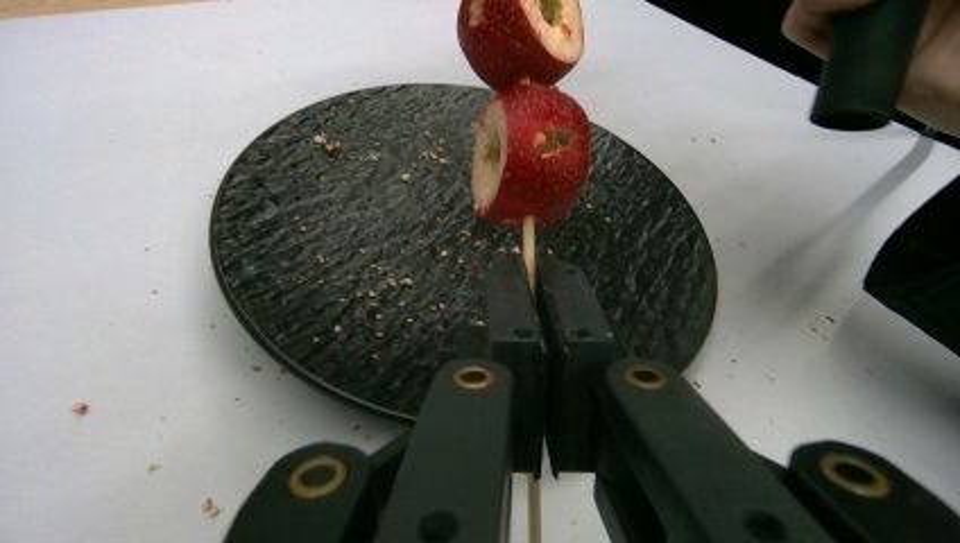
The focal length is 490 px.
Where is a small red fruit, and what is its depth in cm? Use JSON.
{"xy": [530, 143], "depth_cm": 8.4}
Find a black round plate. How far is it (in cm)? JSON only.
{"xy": [354, 247], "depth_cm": 20.0}
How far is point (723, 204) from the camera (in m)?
0.284
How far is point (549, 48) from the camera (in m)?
0.096
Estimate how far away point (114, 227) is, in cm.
20.2
